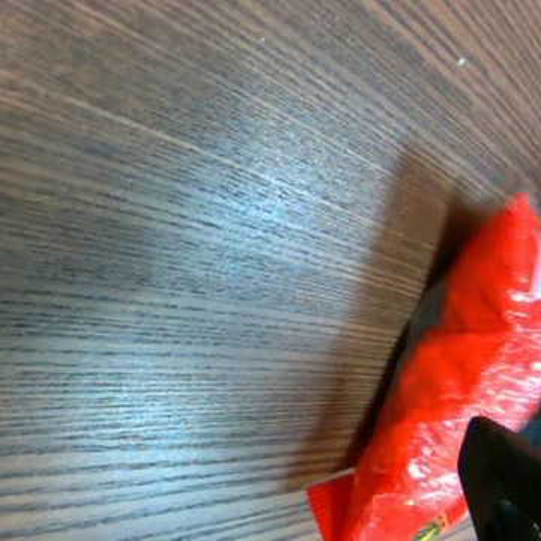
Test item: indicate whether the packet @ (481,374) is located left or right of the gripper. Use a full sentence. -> Horizontally, the packet @ (481,374) is offset from the gripper to the right.
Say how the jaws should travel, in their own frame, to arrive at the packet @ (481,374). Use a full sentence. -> The fingertips will meet the packet @ (481,374) after a gripper-frame move of 89 mm to the right, 30 mm down and 60 mm forward.
